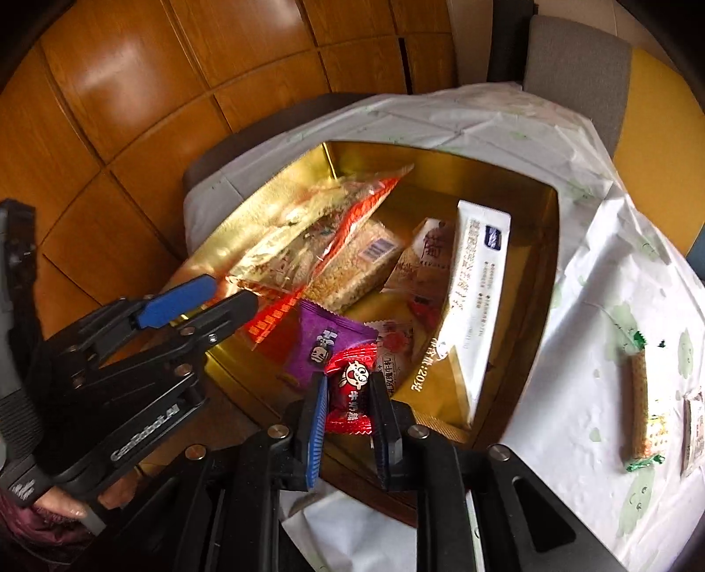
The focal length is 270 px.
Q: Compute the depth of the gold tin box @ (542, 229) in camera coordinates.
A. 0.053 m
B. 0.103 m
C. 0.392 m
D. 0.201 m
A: D.
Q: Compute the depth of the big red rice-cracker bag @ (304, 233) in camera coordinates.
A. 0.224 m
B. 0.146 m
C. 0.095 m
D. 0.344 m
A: A.
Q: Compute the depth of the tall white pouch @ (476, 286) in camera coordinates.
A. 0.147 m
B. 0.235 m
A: A.
